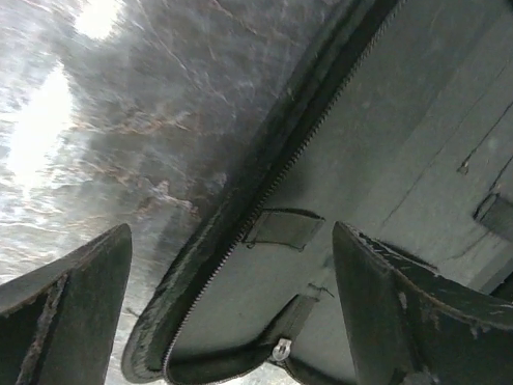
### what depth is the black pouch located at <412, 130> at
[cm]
roughly 18.1 cm

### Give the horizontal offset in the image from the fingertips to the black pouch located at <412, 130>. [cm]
right: 8.1 cm

